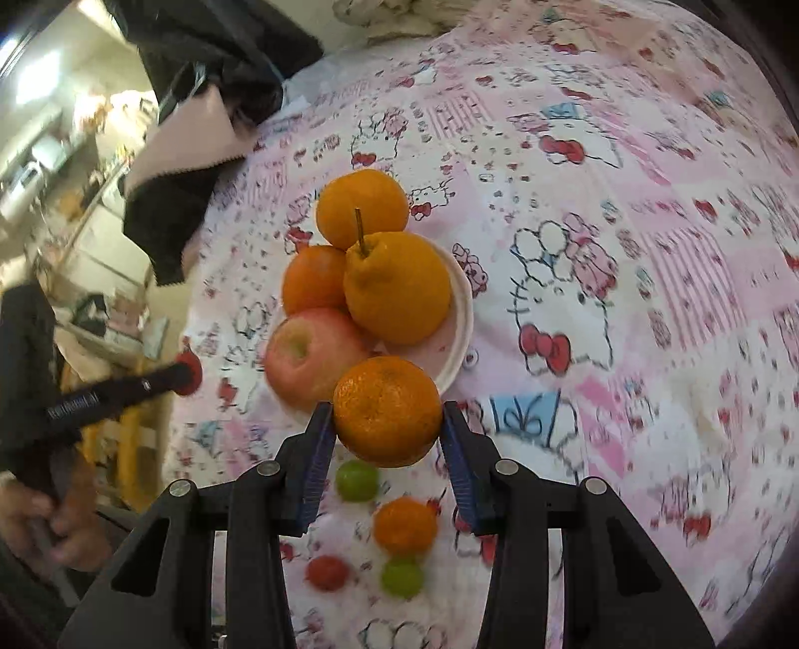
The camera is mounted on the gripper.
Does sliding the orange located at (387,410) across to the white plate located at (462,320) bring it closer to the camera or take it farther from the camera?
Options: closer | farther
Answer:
farther
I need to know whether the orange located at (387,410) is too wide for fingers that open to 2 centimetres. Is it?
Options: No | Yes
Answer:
Yes
